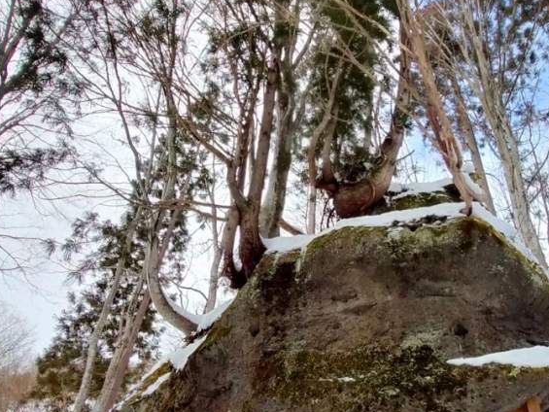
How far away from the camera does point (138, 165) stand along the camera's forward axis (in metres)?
9.34

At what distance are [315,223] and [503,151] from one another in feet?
13.7

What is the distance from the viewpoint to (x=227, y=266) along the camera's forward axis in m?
6.49

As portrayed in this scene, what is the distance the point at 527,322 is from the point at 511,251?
2.53 feet

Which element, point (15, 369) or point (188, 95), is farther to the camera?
point (15, 369)

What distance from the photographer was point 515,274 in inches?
175

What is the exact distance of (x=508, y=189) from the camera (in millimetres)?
8473

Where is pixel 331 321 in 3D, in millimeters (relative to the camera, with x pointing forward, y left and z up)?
(4689, -630, -1263)

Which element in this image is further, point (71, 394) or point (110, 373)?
point (71, 394)

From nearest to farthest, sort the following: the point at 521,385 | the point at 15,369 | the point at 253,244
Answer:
1. the point at 521,385
2. the point at 253,244
3. the point at 15,369

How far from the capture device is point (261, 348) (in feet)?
16.0

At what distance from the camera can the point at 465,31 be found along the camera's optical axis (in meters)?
10.6

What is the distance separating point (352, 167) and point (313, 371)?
4.67 meters

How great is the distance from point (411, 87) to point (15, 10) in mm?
5392

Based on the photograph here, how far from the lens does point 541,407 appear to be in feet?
13.0

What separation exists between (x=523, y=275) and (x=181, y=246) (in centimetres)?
889

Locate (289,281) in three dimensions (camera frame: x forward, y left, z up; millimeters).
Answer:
(5257, -183, -915)

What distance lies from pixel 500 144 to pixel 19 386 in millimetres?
17228

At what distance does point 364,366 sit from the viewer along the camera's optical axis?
412 cm

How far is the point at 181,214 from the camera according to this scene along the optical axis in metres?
11.1

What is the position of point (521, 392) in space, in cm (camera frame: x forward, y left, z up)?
(366, -224, -168)

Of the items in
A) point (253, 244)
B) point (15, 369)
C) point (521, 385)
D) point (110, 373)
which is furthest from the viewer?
point (15, 369)

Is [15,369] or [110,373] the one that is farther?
[15,369]
